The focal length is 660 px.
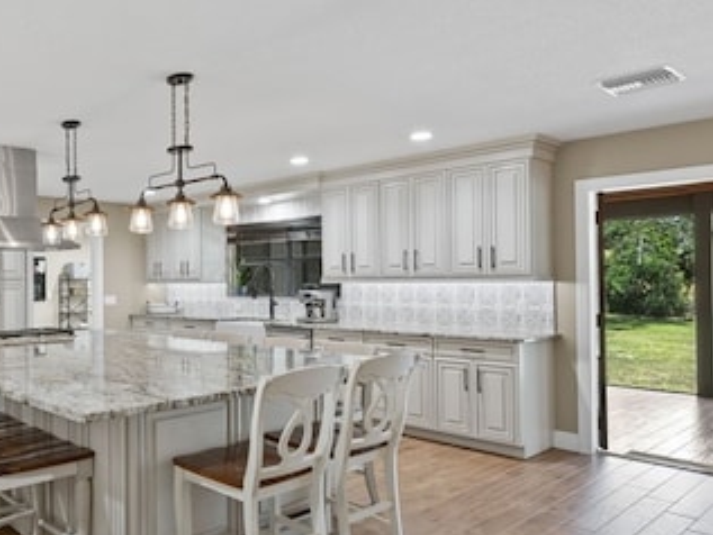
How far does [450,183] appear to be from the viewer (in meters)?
5.87

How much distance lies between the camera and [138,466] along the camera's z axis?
2.55m

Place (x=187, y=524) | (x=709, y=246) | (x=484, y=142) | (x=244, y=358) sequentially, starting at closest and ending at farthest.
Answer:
(x=187, y=524), (x=244, y=358), (x=484, y=142), (x=709, y=246)

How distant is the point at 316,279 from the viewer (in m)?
6.95

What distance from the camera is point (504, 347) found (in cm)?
529

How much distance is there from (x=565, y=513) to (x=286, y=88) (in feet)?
9.40

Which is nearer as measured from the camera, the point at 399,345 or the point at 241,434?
the point at 241,434

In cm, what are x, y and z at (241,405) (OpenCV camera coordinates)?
(-54, 65, 302)

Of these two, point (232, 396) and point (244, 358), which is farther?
point (244, 358)

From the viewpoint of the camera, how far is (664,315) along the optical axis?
29.4ft

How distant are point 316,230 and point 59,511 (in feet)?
14.5

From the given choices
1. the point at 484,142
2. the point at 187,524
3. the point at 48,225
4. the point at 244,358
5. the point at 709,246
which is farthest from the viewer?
the point at 709,246

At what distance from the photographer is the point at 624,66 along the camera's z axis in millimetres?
3767

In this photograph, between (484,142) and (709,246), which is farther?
(709,246)

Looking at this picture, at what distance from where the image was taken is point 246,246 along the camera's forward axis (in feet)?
24.6

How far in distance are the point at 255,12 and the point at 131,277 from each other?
20.7 ft

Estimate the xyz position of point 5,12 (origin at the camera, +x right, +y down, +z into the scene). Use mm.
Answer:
(-1413, -1037, 2454)

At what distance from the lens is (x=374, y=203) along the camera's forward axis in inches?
249

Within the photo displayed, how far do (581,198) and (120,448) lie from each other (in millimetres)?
4190

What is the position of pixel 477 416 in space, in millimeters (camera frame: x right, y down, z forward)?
(878, 1155, 5367)

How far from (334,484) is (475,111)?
9.03 feet

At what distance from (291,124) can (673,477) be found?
11.4 ft

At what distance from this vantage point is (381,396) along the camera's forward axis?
305 cm
